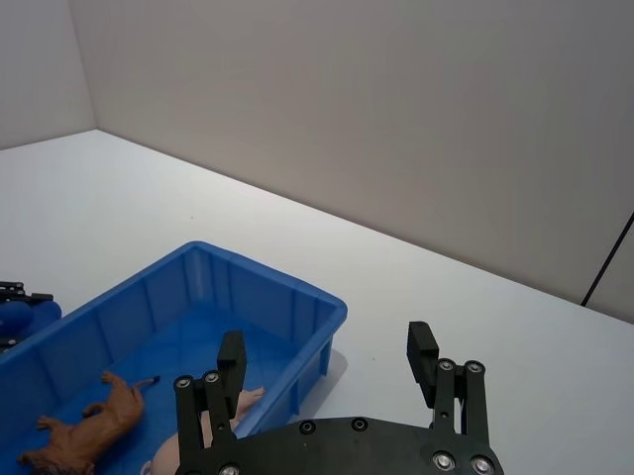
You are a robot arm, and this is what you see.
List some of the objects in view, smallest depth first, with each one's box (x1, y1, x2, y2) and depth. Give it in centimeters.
brown lion figurine: [18, 371, 159, 475], 24.5 cm
blue plastic bin: [0, 242, 347, 475], 38.0 cm

